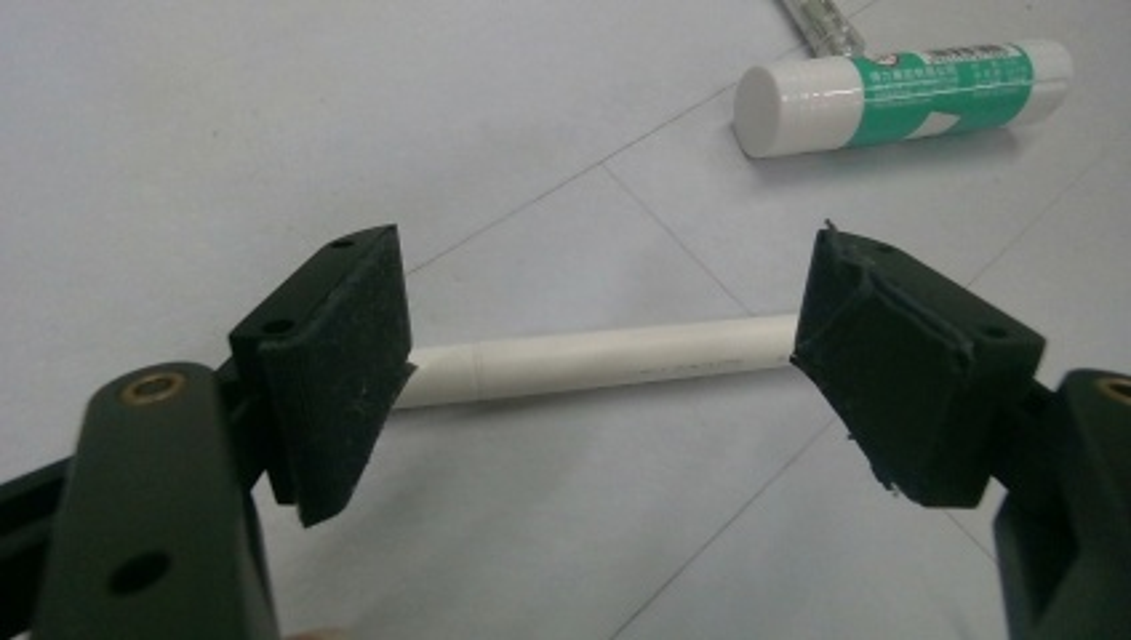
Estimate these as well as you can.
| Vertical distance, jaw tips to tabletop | 1.4 inches |
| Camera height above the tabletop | 5.1 inches |
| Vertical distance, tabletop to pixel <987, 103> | 0.7 inches |
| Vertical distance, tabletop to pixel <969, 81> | 0.9 inches |
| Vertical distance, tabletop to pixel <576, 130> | 0.0 inches |
